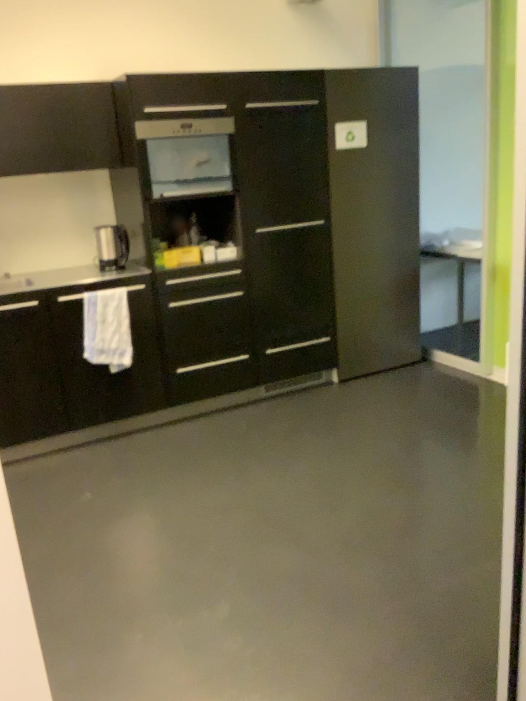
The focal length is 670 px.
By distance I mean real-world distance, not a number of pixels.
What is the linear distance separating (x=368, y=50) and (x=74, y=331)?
2.78m

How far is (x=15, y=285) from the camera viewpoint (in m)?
3.61

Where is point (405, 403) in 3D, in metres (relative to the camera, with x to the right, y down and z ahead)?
(0.82, 0.30, 3.83)

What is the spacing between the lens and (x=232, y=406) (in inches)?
155

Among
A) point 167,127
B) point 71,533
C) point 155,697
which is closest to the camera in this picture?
point 155,697

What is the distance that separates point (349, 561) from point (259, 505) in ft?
1.83

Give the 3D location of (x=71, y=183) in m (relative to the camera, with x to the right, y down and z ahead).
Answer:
(-1.11, -0.97, 3.86)

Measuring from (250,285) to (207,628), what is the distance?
2.17 meters

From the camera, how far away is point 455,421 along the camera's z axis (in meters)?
3.51

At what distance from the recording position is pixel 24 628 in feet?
2.56

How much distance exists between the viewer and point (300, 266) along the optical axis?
3993 mm

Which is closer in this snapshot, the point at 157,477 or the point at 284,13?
the point at 157,477

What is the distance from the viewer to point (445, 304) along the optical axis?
4.52 metres

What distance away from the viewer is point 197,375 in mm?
3849

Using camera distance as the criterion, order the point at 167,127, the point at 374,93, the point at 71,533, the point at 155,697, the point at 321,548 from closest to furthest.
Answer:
the point at 155,697
the point at 321,548
the point at 71,533
the point at 167,127
the point at 374,93

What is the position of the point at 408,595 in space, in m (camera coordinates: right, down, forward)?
(0.48, 0.81, 2.19)

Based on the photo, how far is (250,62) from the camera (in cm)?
413

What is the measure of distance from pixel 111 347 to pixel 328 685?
217cm

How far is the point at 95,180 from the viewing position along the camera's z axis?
394cm

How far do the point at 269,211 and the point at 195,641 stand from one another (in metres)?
2.46

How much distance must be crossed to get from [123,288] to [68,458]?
0.92 meters

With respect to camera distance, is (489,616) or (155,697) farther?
(489,616)

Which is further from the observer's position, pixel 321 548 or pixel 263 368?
pixel 263 368
